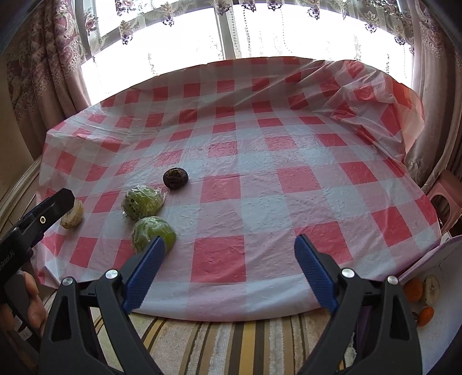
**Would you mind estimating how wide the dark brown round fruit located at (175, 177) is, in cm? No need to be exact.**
4 centimeters

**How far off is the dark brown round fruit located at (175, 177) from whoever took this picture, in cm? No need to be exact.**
27 centimeters

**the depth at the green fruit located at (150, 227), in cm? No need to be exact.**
18 centimeters

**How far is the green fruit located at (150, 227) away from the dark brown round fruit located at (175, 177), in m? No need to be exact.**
0.10 meters

